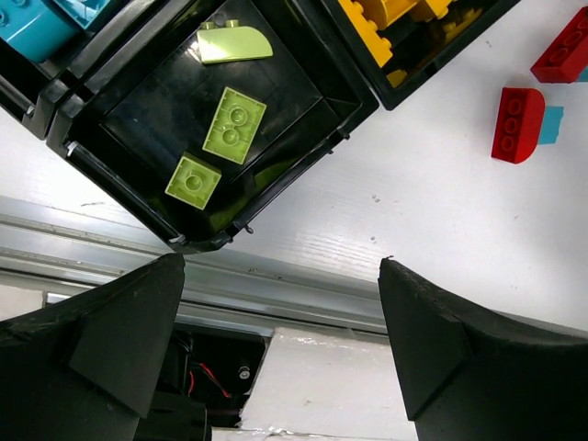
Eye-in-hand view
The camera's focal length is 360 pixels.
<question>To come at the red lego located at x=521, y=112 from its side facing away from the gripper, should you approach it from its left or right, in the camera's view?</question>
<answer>Right</answer>
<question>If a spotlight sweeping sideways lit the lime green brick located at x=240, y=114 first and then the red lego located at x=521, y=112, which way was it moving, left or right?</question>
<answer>Right</answer>
